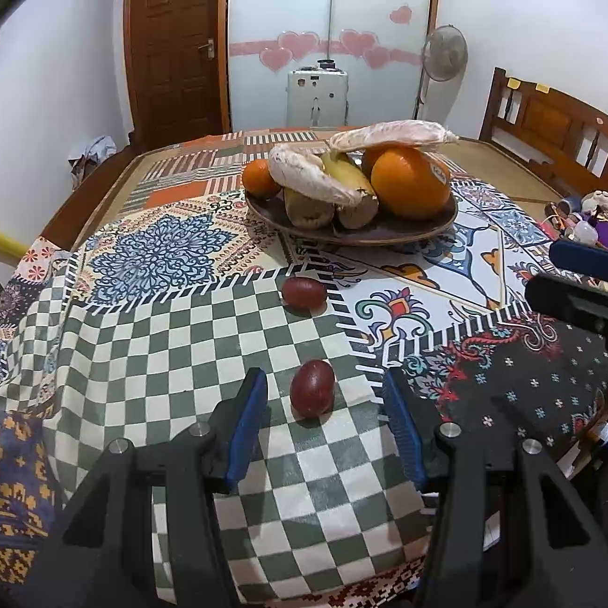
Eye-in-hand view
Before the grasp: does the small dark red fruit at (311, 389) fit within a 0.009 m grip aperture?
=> No.
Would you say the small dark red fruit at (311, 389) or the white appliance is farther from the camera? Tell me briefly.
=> The white appliance is more distant.
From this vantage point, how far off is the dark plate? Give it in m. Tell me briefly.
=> I'd say 0.221 m.
